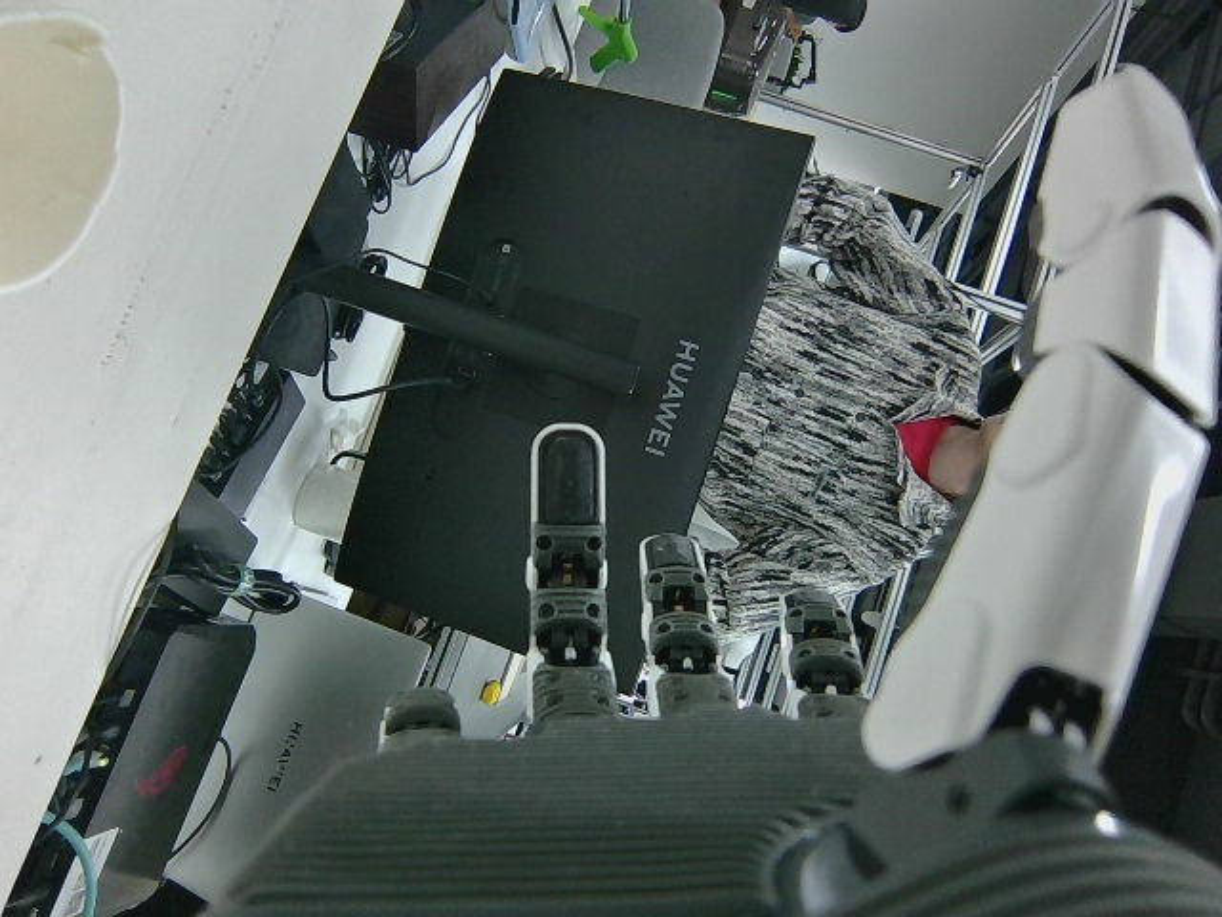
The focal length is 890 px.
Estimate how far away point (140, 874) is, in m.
0.78
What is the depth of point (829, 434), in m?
1.35
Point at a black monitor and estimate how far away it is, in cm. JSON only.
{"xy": [613, 230], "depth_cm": 81.1}
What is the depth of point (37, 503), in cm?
47.1
